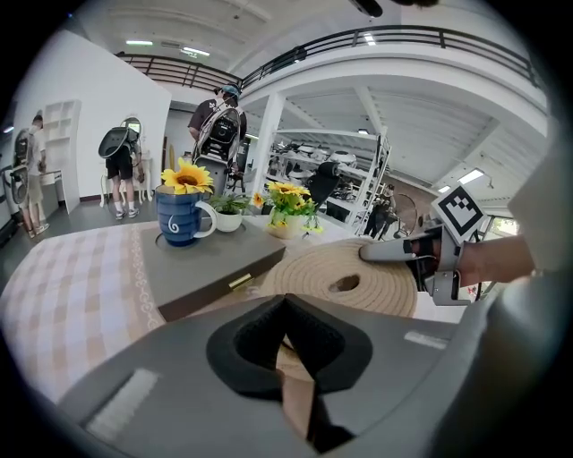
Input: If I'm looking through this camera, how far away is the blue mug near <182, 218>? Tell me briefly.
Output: Looks like 16.9 centimeters.
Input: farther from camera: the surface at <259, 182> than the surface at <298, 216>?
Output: yes
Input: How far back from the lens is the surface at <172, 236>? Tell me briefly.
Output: Somewhere near 17.6 centimeters.
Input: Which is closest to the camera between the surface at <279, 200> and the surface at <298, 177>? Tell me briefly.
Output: It's the surface at <279, 200>.
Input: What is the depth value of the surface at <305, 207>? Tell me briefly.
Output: That's 38.2 centimeters.
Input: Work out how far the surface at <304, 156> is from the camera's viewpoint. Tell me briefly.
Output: It's 192.2 centimeters away.
